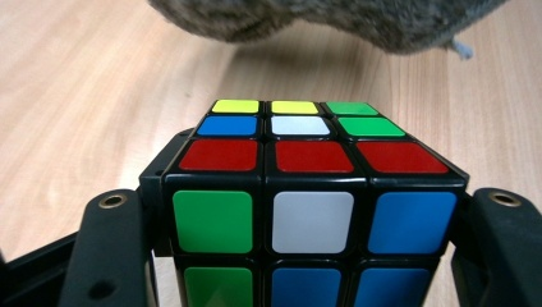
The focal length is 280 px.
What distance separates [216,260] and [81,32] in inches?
8.90

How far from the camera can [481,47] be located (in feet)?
0.592

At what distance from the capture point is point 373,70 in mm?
175

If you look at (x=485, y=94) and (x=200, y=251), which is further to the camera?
(x=485, y=94)

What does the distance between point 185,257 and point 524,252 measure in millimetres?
71

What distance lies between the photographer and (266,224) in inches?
2.56

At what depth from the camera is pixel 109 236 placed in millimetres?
57

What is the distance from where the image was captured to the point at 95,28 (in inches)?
8.32

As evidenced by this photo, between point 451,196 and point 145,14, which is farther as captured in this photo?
point 145,14

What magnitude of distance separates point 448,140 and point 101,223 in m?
0.161

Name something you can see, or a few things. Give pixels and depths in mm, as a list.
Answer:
- cube (307, 192): 62 mm

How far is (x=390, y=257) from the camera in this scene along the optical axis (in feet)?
0.225

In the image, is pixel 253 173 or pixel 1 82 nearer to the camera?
pixel 253 173

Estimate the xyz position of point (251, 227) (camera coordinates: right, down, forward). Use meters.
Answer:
(-0.005, 0.017, 0.066)

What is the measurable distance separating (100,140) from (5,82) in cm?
9.5

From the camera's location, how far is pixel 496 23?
0.191m

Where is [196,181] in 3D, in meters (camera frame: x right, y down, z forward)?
(-0.017, 0.006, 0.062)

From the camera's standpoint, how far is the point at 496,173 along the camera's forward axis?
0.138 m
